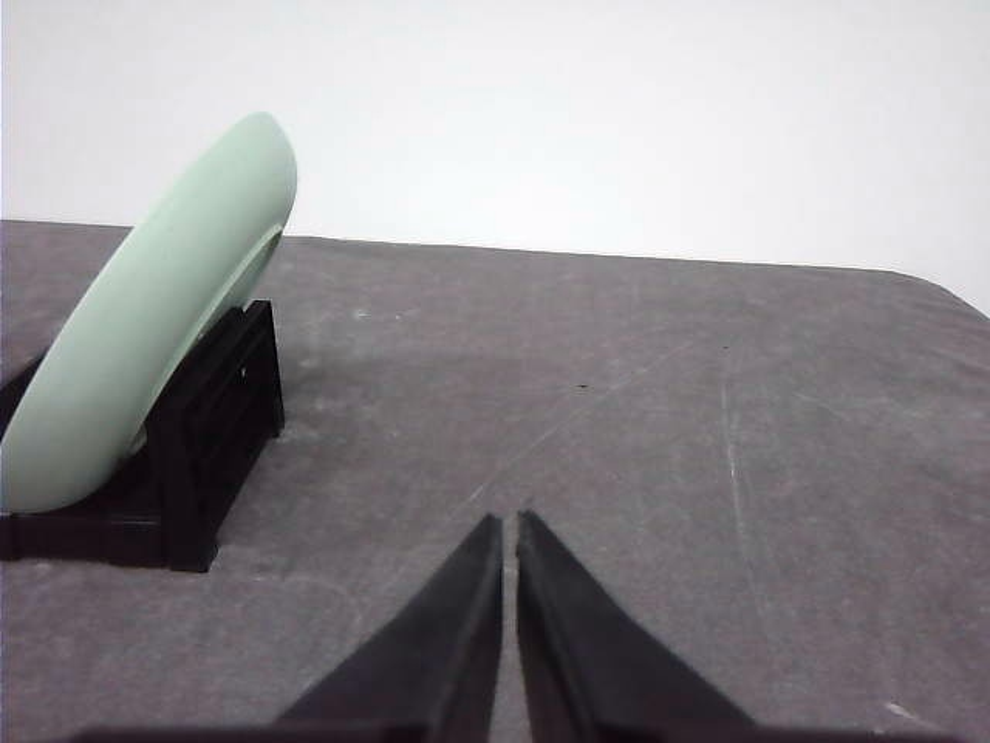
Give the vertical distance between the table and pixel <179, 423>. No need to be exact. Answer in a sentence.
Relative to the table, the height of pixel <179, 423> is 72 millimetres.
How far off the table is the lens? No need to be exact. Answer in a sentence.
The camera is 224 millimetres above the table.
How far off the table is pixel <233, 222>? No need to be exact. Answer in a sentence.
Relative to the table, the height of pixel <233, 222> is 149 millimetres.
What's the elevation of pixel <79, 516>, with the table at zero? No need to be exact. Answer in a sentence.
Measured up from the table, pixel <79, 516> is at 24 millimetres.
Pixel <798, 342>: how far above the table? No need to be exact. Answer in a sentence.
Measured up from the table, pixel <798, 342> is at 0 millimetres.
